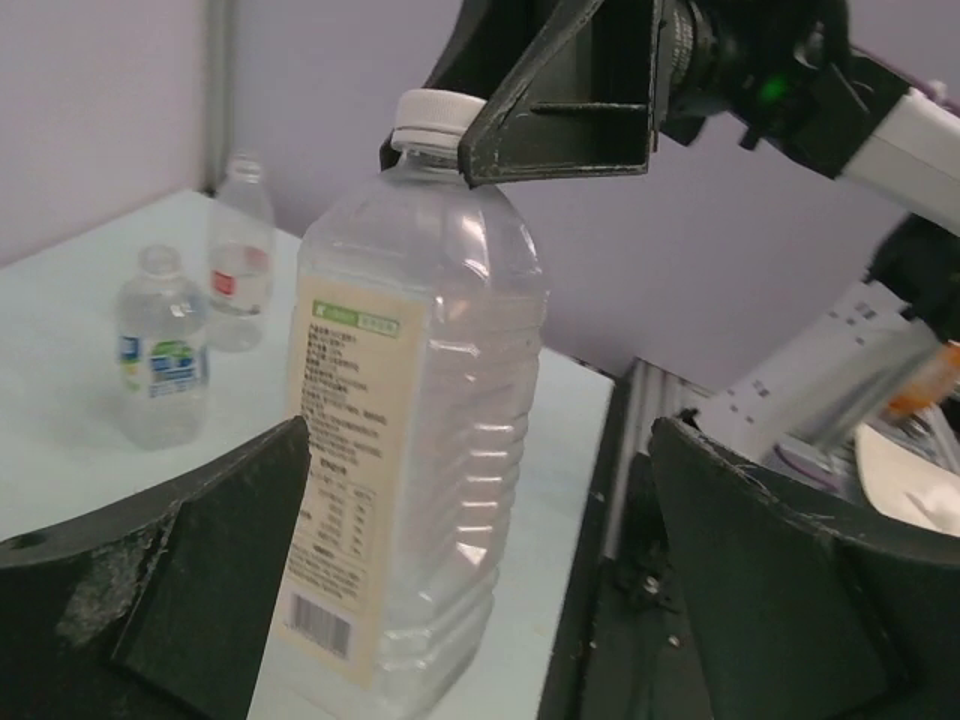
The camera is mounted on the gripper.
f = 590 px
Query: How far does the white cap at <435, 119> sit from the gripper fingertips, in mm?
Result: 110 mm
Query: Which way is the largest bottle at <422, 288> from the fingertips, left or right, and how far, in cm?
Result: Left by 1.7 cm
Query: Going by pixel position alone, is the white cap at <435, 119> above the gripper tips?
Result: Yes
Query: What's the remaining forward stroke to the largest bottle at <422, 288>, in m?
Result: 0.049 m
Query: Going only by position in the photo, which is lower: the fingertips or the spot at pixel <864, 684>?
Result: The spot at pixel <864, 684>
